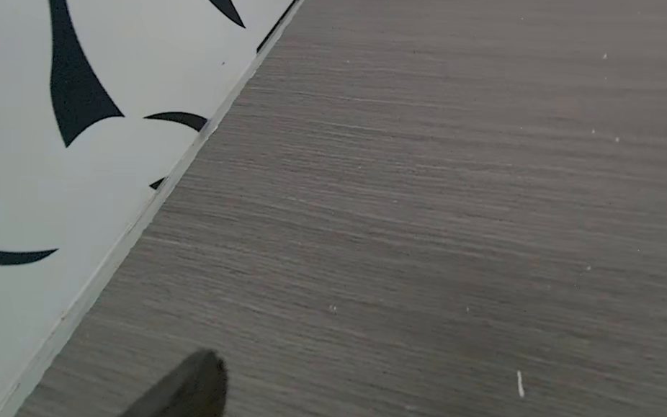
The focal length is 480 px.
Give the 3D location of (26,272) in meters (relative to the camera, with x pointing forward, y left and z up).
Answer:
(0.376, 0.189, -0.032)

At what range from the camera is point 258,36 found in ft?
1.68

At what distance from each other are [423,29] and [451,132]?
0.390 feet

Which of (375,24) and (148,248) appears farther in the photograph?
(375,24)

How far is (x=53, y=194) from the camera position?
37.7 centimetres

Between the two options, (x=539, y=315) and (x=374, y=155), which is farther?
(x=374, y=155)

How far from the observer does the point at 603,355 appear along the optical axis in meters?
0.22

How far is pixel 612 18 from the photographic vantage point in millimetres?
329

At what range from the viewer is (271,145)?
364 millimetres

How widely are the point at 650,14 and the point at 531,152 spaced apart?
16.4 centimetres

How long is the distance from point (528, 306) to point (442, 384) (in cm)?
5.4

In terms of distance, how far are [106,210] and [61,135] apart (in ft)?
0.21

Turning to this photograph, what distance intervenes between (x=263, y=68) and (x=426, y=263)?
231 mm

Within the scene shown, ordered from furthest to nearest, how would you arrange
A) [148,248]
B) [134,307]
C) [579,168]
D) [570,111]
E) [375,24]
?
[375,24], [148,248], [134,307], [570,111], [579,168]

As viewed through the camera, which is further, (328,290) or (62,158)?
(62,158)

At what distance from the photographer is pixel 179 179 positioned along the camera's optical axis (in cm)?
37.4

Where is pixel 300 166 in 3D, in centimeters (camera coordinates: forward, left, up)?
(34.5, 2.0, 2.9)

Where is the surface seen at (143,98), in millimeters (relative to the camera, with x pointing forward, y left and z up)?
(417, 145, 85)

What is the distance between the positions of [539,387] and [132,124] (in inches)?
13.49

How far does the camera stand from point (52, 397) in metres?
0.31

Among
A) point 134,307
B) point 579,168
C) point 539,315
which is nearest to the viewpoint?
point 539,315

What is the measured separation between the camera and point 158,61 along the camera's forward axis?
422 mm

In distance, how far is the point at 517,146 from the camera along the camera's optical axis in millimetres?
293
